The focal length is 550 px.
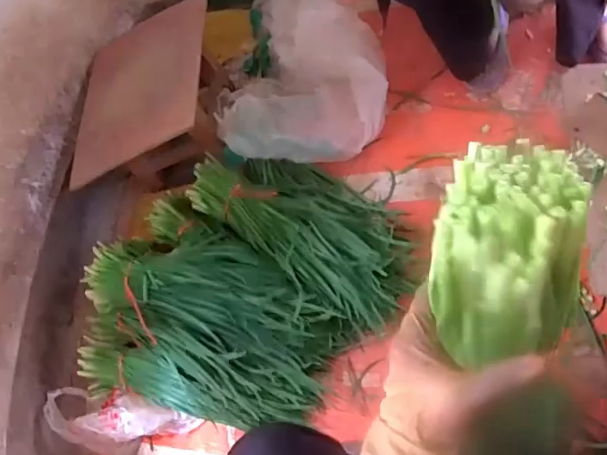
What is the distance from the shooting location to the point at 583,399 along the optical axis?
28.62 inches

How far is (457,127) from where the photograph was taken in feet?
3.345

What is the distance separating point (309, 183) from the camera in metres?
1.048

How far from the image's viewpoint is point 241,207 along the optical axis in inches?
40.20

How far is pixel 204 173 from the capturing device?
1094 millimetres

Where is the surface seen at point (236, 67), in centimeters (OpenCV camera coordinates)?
(-19.0, -39.5, 136.5)

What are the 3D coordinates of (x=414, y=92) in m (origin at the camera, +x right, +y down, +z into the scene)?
(0.224, -0.285, 1.124)

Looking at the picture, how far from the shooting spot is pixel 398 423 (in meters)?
0.337

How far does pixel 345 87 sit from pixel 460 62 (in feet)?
0.779

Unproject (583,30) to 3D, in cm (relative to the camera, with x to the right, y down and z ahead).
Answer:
(49.5, -38.1, 88.3)

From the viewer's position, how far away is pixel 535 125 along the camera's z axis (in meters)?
0.970

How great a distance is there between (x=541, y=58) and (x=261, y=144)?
59.0 centimetres

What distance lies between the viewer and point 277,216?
3.113 ft

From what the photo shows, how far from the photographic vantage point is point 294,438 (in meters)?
0.472
